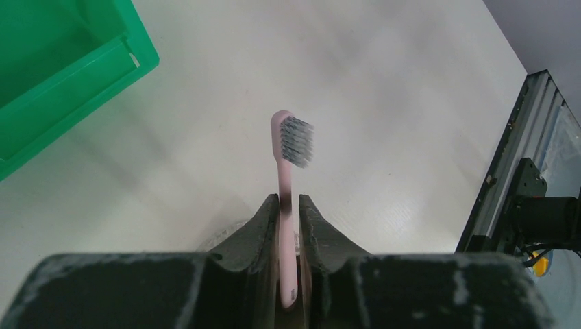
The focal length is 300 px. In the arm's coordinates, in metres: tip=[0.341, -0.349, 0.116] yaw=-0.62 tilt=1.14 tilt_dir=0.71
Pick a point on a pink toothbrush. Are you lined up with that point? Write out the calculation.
Pink toothbrush: at (291, 129)
Spot straight below the gripper: (231, 209)
Error right in the image: about -0.017 m (as if seen from straight overhead; perspective puts the point's pixel right of the landing spot)
Error up in the image: about 0.025 m
Image right, in the arm's axes = (cos(yaw), sin(yaw)) = (cos(-0.62), sin(-0.62)) = (0.814, -0.581)
Image up, in the arm's axes = (-sin(yaw), cos(yaw)) = (0.581, 0.814)
Move = error right * image right + error up * image up = -0.017 * (0.814, -0.581) + 0.025 * (0.581, 0.814) = (0.001, 0.030) m
Goal = tip + move = (0.341, -0.349) + (0.001, 0.030) = (0.342, -0.319) m
Length of the move = sqrt(0.001^2 + 0.030^2) = 0.030 m
Lined up (within 0.02 m)? 0.030 >= 0.02, so no
